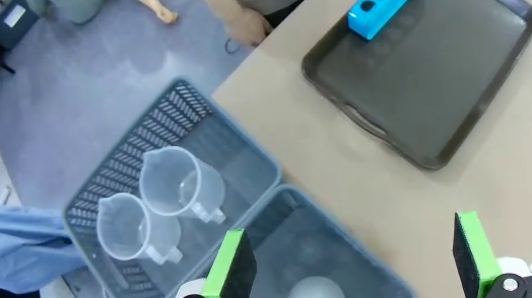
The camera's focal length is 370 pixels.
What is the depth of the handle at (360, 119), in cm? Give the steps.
True size: about 8.4 cm
Edges: (342, 106), (386, 139)
Size in the image = sqrt((386 - 342)^2 + (139 - 106)^2) = 55 px
Distance from the camera = focal length * true size / size in the image = 370 * 8.4 / 55 = 56.5 cm
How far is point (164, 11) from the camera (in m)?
1.784
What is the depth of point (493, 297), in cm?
8.6
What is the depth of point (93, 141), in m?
1.683
